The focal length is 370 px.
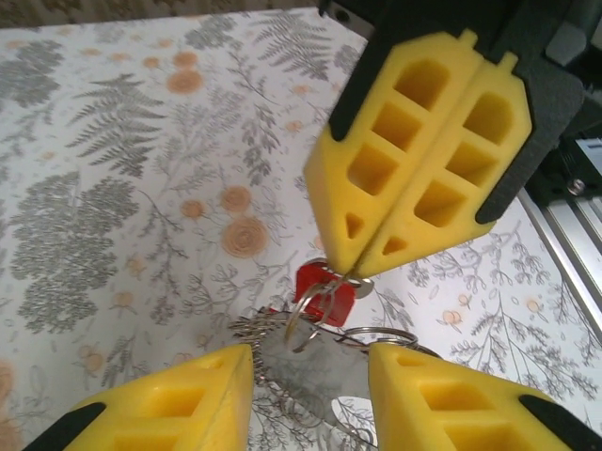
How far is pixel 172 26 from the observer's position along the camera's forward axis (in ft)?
1.538

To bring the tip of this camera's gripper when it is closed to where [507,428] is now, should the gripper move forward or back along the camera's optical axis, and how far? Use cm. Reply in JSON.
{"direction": "back", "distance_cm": 3.7}

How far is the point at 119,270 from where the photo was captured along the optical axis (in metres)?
0.294

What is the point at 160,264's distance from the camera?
0.977ft

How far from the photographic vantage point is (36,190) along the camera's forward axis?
333mm

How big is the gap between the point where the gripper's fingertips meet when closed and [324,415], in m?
0.175

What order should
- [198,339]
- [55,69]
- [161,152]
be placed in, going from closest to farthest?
[198,339], [161,152], [55,69]

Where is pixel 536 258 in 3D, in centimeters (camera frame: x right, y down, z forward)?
(19.7, 2.8, 30.7)

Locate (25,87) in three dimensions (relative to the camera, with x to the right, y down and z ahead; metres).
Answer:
(-0.310, -0.154, 0.404)

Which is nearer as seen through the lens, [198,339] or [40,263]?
[198,339]

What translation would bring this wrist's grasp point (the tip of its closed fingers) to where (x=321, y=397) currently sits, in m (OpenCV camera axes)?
(0.009, 0.078, 0.144)

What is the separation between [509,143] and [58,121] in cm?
43.1

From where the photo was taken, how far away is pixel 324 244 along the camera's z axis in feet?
0.347

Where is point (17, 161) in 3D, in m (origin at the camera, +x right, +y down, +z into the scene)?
(-0.277, -0.063, 0.350)

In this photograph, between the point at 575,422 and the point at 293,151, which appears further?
the point at 293,151

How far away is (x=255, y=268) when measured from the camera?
29.8 cm

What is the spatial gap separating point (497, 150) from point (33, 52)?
0.544 m

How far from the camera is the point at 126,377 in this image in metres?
0.254

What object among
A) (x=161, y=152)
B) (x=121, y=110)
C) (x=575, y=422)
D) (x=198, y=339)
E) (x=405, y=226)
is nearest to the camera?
(x=575, y=422)

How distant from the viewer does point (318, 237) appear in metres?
0.314

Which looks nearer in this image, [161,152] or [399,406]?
[399,406]

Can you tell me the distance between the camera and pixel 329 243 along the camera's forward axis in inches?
3.94

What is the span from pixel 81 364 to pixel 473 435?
0.915ft

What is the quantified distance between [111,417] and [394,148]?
79 mm

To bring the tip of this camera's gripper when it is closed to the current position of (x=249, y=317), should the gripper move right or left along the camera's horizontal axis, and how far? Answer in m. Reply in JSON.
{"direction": "left", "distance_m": 0.043}

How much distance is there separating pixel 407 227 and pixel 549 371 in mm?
249

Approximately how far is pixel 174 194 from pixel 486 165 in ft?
0.963
